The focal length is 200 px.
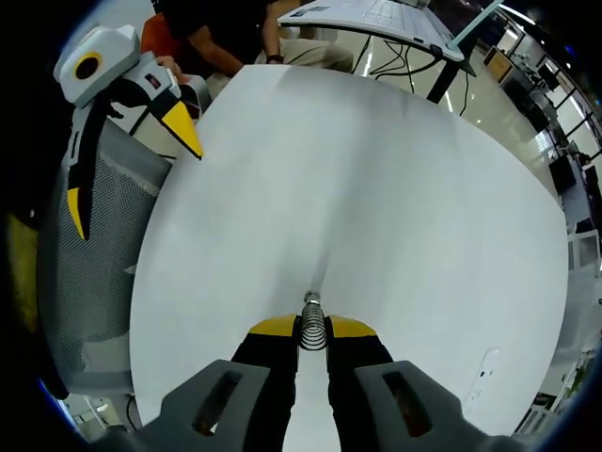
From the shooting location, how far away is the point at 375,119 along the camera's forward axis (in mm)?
264

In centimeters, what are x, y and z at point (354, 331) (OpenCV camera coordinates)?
(2.2, 5.0, 8.6)

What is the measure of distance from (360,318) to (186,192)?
0.274m

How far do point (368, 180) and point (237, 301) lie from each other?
0.702 ft

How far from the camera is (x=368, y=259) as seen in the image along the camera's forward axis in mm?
215

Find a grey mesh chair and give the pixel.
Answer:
(94, 254)

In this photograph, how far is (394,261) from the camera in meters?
0.215

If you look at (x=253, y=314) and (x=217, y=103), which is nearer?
(x=253, y=314)

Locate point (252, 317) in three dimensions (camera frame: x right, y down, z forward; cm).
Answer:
(-6.3, 9.8, 20.0)

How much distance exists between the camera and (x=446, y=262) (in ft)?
0.700

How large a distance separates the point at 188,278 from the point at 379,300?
0.229 m

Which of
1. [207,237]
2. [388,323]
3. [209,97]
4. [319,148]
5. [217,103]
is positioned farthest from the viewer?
[209,97]

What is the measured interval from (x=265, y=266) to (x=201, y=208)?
0.114 meters

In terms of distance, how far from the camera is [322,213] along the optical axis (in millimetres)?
228

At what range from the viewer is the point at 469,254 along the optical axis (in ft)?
0.706

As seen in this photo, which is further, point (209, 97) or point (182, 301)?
point (209, 97)

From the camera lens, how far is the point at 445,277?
20.9 cm

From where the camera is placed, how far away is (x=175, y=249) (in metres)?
0.217

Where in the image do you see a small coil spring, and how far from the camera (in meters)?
[312, 331], 0.104 meters
